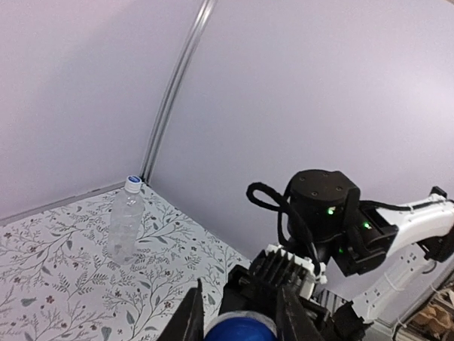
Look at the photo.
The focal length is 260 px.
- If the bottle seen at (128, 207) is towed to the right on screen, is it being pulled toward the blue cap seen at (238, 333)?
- Yes.
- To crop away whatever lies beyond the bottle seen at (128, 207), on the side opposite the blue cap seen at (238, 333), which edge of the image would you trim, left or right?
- Left.
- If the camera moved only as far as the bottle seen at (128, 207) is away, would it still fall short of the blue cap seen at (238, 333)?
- No.
